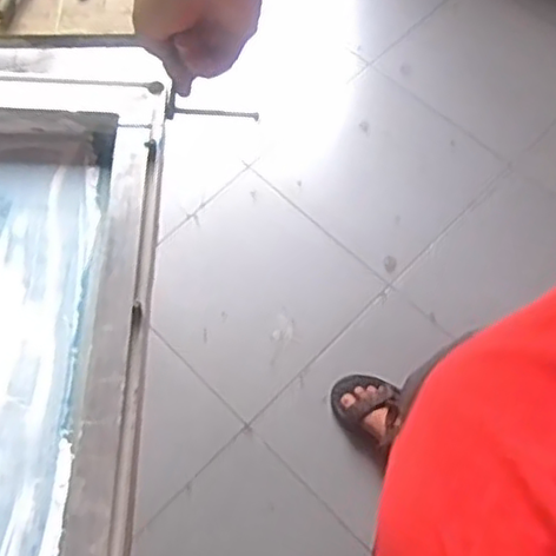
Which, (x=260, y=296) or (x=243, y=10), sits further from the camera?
(x=260, y=296)

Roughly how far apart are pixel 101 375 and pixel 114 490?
71 millimetres

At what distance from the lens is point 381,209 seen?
160.6cm

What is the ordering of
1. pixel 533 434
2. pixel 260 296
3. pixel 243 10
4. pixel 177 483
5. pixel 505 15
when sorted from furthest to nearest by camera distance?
pixel 505 15 → pixel 260 296 → pixel 177 483 → pixel 243 10 → pixel 533 434

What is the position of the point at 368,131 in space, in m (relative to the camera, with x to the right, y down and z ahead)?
(0.198, -0.324, 1.663)

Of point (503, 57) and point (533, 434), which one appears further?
point (503, 57)

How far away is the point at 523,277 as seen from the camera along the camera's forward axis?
4.893 feet

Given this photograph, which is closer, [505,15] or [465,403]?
[465,403]

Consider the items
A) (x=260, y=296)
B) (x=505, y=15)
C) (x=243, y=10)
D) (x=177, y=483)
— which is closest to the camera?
(x=243, y=10)

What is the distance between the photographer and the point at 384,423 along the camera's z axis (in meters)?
1.355

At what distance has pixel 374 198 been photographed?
1.611m

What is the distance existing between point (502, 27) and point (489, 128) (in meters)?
0.232

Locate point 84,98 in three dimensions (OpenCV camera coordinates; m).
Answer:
(-0.149, -0.138, 0.564)

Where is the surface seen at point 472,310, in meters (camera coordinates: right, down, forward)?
(0.373, 0.060, 1.495)

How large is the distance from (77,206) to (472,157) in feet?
4.122

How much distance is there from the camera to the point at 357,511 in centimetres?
136.4

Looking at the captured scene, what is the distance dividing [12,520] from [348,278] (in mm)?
1137

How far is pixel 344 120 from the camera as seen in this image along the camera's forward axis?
5.466ft

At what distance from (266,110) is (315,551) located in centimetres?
91.7

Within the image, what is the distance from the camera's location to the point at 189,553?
1297 mm

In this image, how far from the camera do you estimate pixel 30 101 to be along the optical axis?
0.556 m

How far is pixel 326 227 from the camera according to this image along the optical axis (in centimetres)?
159.2

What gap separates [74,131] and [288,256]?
1.013 m
